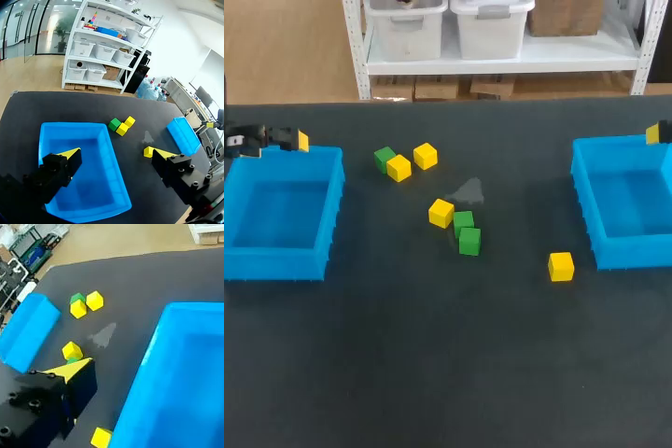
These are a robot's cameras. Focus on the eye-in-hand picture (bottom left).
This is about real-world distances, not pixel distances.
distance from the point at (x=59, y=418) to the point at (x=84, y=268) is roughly 0.68m
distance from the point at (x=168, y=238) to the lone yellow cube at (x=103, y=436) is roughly 1.98m
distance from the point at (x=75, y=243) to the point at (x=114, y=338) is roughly 3.31m
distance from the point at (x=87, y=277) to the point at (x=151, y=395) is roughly 0.48m
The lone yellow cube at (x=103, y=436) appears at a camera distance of 0.28m.
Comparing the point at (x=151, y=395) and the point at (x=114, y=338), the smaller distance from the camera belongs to the point at (x=151, y=395).
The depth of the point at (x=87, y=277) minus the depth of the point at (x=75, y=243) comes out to -2.63m.
